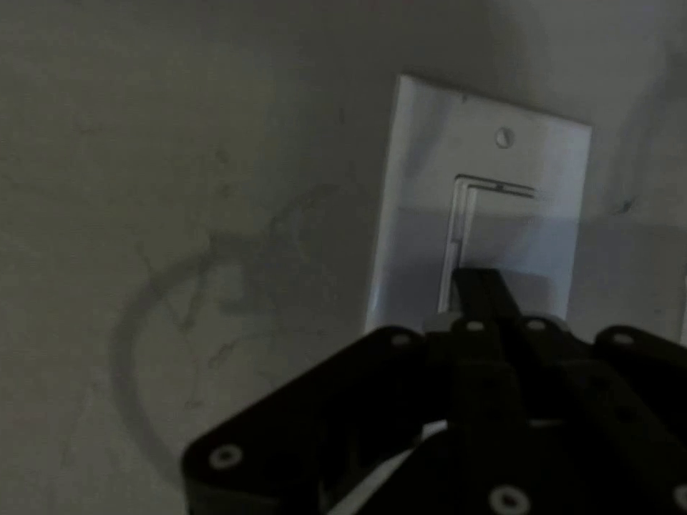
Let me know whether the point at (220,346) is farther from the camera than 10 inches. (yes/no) no
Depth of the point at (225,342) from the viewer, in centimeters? Its depth is about 15.9 centimeters.
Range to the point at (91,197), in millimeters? 146 millimeters.
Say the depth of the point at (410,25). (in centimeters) Roughly 16.9 centimeters from the viewpoint.
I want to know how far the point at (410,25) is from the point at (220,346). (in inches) Just about 4.6 inches.
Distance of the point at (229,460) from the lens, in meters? 0.087 meters or so.
